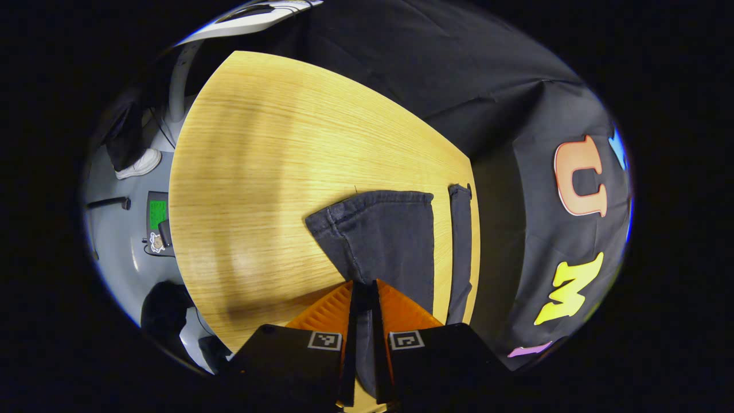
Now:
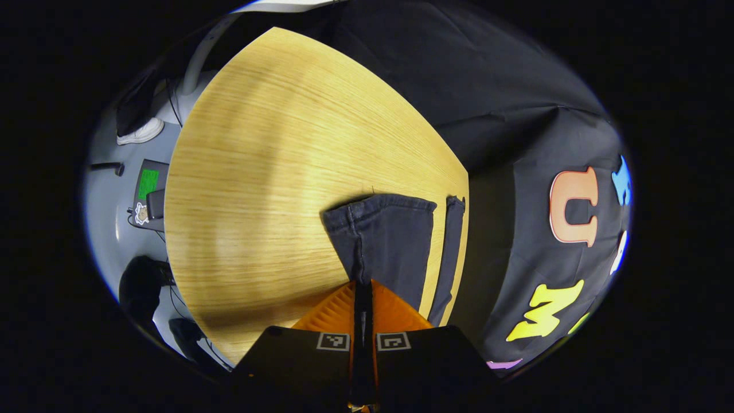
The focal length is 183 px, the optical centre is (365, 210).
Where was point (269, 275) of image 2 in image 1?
[269, 283]
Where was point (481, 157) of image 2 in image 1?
[480, 141]
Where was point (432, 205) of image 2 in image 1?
[428, 196]
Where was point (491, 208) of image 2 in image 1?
[499, 191]
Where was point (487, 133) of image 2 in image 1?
[480, 117]
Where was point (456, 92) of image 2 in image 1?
[440, 79]
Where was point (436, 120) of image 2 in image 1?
[427, 111]
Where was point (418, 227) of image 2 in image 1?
[416, 220]
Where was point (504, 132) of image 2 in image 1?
[497, 112]
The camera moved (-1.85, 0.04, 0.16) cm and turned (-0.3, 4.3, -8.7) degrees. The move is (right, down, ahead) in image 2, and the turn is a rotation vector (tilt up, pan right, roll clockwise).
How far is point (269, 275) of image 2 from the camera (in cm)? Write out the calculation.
Same point in image 1: (269, 283)
Lens distortion: too large to triangulate
Depth ≈ 9.2 cm
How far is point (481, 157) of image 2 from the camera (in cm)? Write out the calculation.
Same point in image 1: (480, 141)
Lens distortion: too large to triangulate
Depth ≈ 57.0 cm
